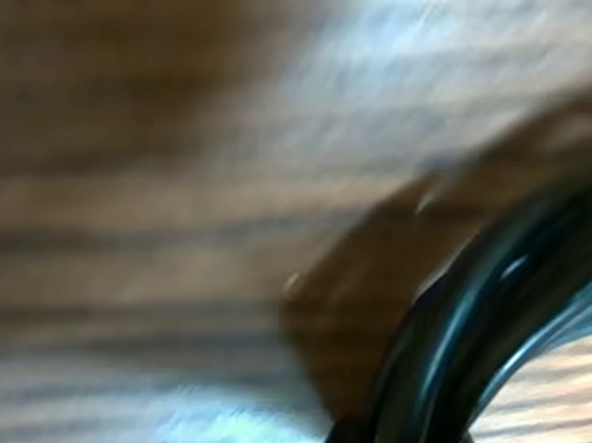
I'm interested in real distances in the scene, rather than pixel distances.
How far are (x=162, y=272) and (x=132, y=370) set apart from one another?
1.5 centimetres

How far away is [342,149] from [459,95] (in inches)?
0.60

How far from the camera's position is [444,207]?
0.085m

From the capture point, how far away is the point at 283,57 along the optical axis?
74 mm

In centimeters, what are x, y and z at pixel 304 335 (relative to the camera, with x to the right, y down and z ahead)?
(0.2, 1.5, 9.2)

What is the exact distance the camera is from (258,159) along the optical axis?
7.9 centimetres

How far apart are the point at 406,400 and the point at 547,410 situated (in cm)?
4.0

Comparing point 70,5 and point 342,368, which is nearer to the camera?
point 70,5

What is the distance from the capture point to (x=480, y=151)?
82 mm

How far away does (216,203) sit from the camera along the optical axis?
0.081m

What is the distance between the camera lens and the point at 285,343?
0.301 feet

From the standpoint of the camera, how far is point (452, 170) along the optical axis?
83 mm

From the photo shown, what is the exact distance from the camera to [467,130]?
8.1cm

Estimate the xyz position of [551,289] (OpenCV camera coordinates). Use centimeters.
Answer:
(2.9, 0.8, 7.5)

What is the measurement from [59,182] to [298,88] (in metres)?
0.027

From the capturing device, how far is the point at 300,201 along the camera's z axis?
0.270ft

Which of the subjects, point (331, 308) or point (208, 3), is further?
point (331, 308)

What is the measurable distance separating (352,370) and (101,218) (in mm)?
39

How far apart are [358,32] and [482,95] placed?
1.7 centimetres

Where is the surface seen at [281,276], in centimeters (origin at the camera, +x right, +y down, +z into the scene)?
(-0.1, 0.7, 8.7)
